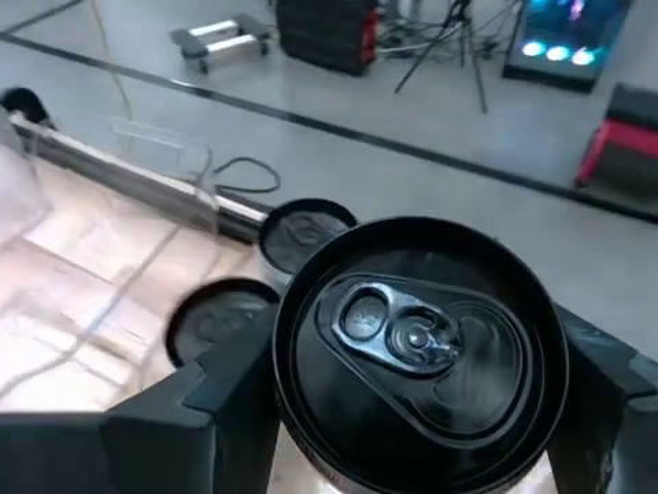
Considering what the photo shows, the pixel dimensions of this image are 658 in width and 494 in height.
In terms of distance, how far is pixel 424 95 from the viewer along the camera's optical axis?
224.1 cm

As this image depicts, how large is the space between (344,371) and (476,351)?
2.4 centimetres

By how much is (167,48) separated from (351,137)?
1382 millimetres

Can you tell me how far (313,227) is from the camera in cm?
23.8

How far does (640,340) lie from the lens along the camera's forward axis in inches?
50.94

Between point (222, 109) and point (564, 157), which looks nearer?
point (564, 157)

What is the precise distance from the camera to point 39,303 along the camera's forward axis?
1.320 feet

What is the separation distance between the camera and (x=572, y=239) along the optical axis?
5.144 ft

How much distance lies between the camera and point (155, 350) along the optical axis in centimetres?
36.9

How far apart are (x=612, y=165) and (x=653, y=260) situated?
41.4cm

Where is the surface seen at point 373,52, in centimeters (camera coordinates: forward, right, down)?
(237.8, 24.0, -103.8)

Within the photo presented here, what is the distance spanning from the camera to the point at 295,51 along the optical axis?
2.491 m

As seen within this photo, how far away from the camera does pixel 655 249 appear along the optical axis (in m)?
1.528

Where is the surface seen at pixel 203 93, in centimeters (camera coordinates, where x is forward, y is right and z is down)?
(230.0, -63.7, -77.9)

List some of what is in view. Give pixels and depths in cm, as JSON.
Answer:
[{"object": "dark-topped silver can", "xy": [420, 342], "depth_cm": 8.0}]

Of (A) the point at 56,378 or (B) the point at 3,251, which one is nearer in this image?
(A) the point at 56,378

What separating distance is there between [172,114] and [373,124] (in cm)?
97.2

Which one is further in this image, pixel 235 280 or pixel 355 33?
pixel 355 33
